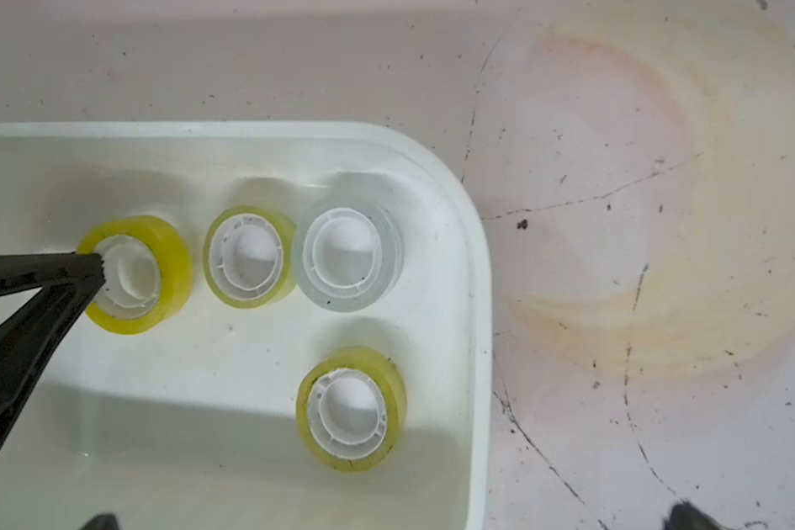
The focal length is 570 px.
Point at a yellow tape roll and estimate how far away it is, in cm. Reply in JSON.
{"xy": [352, 391], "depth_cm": 25.7}
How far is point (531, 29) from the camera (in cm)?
24.4
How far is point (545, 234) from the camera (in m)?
0.242
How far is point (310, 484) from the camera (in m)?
0.260
